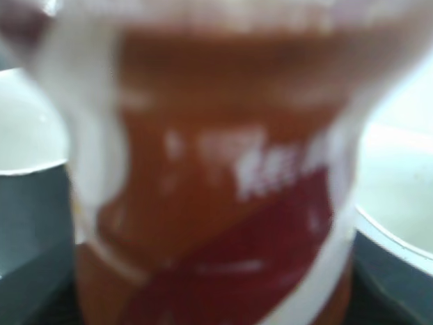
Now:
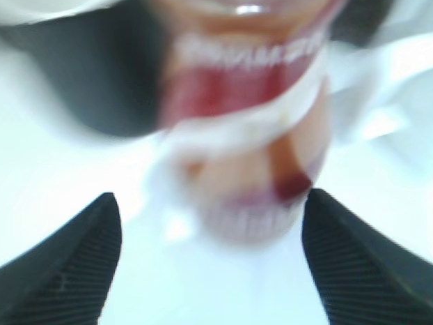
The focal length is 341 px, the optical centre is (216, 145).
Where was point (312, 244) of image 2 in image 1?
on the gripper
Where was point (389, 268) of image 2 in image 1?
on the gripper
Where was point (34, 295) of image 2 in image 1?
on the gripper
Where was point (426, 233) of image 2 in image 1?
out of view
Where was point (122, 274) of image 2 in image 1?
out of view
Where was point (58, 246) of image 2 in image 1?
on the gripper
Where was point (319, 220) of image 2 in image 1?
on the gripper
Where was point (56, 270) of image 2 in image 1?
on the gripper
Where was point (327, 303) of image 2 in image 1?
on the gripper
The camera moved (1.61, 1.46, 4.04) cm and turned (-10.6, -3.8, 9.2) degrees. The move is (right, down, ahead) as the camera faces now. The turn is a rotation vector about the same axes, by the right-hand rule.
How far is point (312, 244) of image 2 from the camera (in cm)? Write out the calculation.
In image 1: it moves with the camera, so can't triangulate
Depth: about 11.3 cm
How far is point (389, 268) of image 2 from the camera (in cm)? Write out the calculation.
In image 1: it moves with the camera, so can't triangulate
Depth: about 7.4 cm
